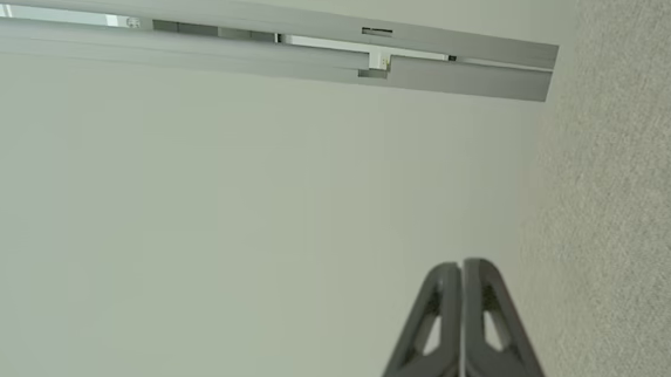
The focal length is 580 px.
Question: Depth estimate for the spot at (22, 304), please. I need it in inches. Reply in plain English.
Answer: From where the picture was taken, the spot at (22, 304) is about 37.8 inches away.

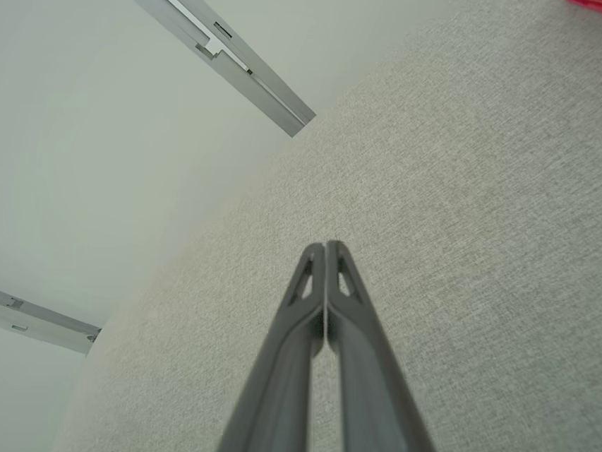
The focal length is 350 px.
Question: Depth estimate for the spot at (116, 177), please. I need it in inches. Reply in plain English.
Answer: From where the picture was taken, the spot at (116, 177) is about 32.4 inches away.

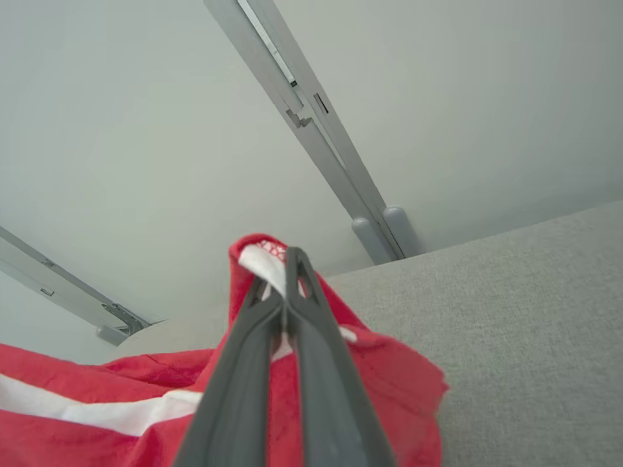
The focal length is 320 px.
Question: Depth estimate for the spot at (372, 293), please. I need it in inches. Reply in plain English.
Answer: From where the picture was taken, the spot at (372, 293) is about 14.7 inches away.

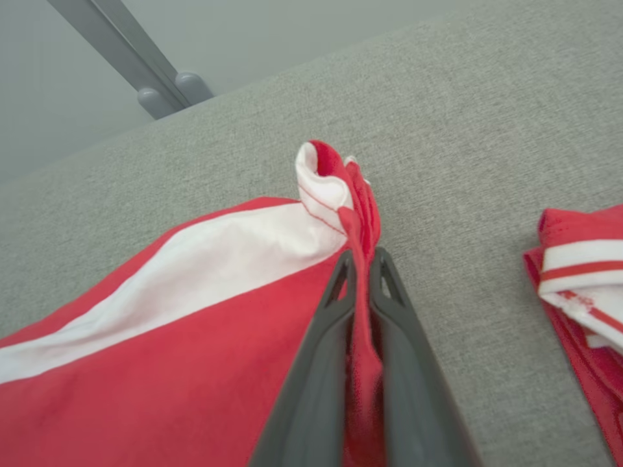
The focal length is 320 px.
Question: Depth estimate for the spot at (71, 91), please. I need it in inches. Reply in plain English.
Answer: From where the picture was taken, the spot at (71, 91) is about 20.4 inches away.

